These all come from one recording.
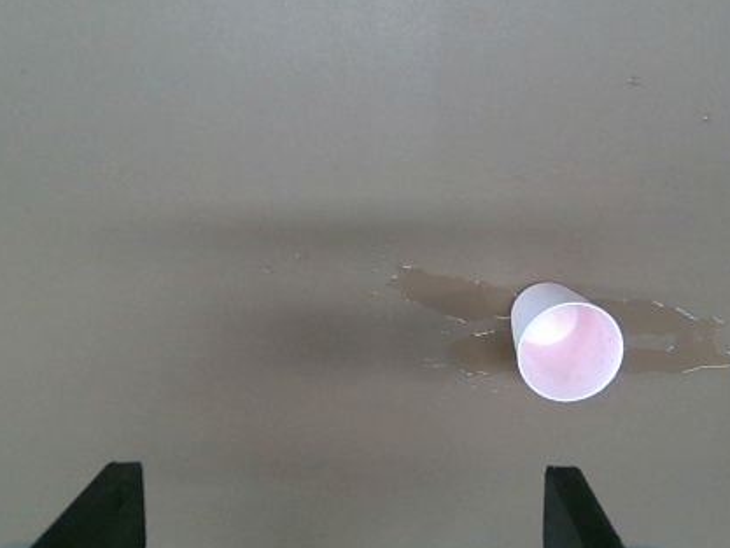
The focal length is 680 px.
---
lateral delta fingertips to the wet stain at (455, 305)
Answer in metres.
right: 0.064 meters
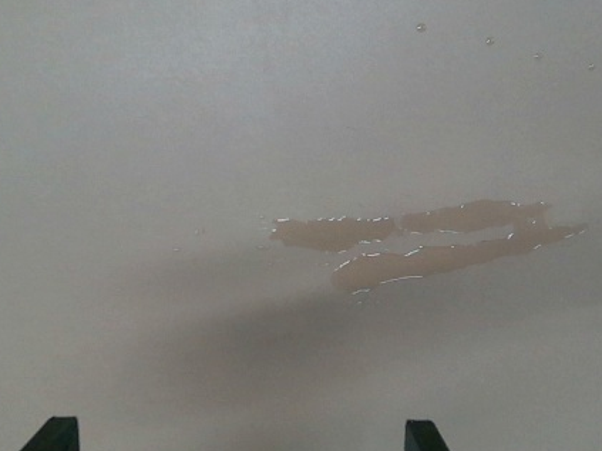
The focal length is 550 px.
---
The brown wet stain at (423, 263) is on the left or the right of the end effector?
right
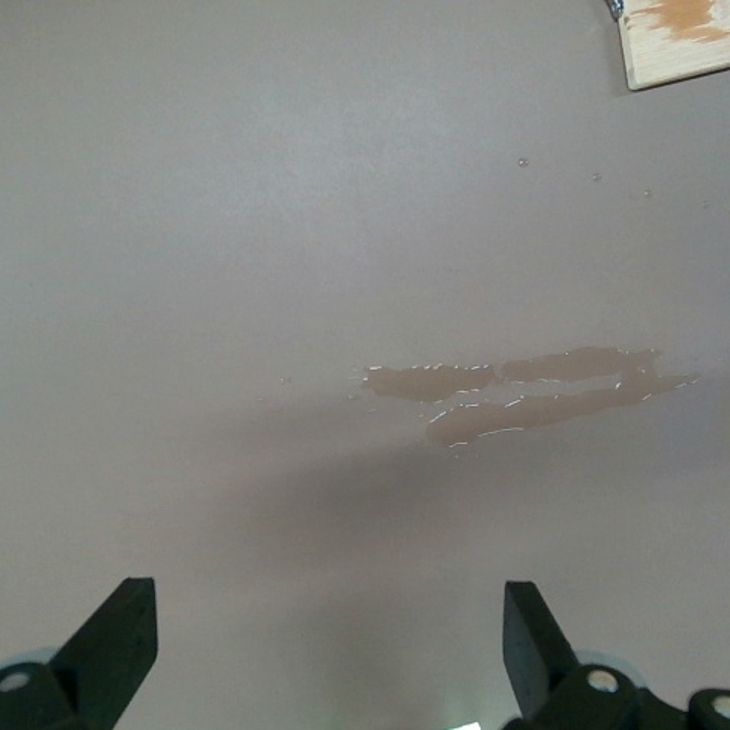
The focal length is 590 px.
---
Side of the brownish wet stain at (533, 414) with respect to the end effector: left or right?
right
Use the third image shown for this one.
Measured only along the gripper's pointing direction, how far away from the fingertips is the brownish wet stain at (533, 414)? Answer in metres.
0.408 meters
